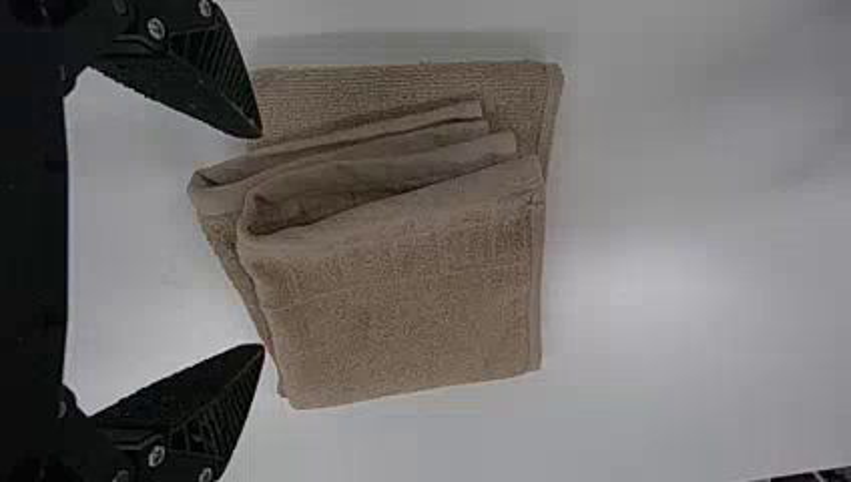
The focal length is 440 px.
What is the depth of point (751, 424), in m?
0.434
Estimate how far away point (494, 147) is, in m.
0.243
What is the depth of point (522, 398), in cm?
37.6
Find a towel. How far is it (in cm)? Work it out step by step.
Location: (370, 217)
Edge pixels: (209, 241), (542, 231)
Span in the image = sqrt((542 - 209)^2 + (241 - 231)^2) = 333 px
Physical span: about 19.3 cm
Distance from the camera = focal length * physical span / span in the image = 440 * 19.3 / 333 = 25.5 cm
